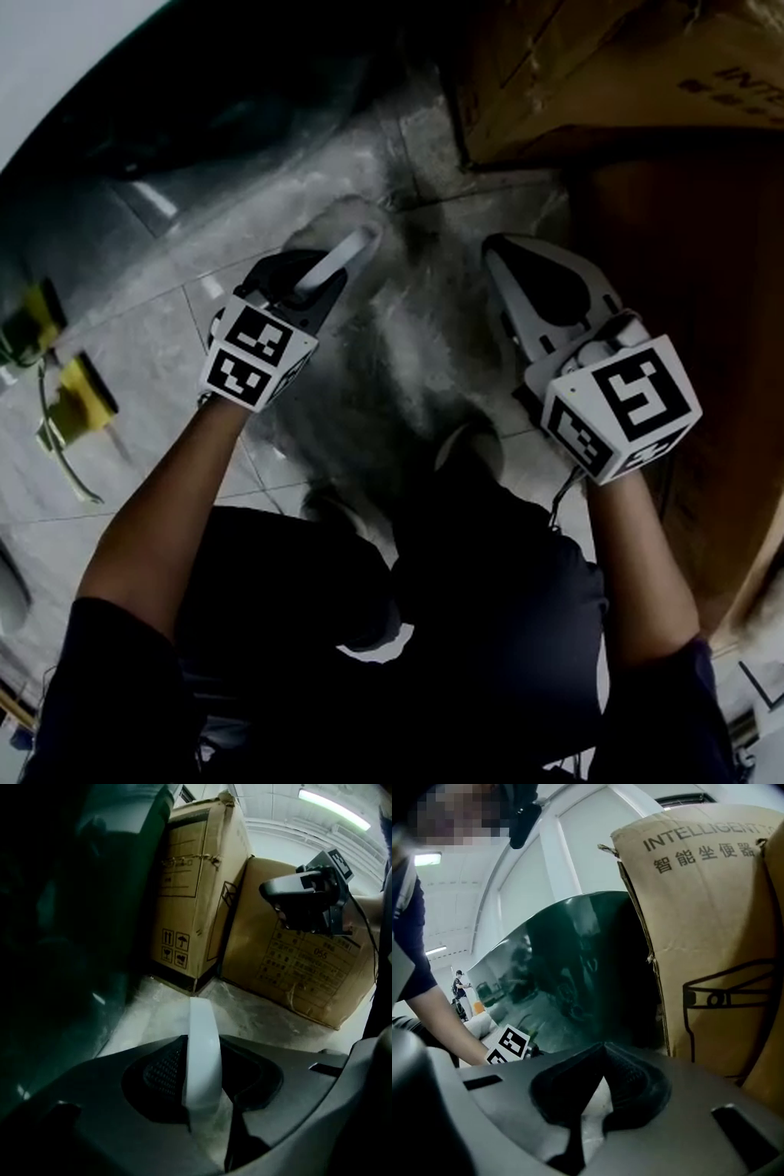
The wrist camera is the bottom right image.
Along the viewing direction, how far away is the spot at pixel (676, 949)? [cm] A rough figure will do. Spell it out.
ten centimetres
Is the spot at pixel (540, 887) at less than 90 centimetres from the camera?
no
Please determine how far apart the spot at pixel (670, 1024) and the spot at pixel (669, 911) are. [cm] A rough figure will do. Spell it out.
sixteen centimetres
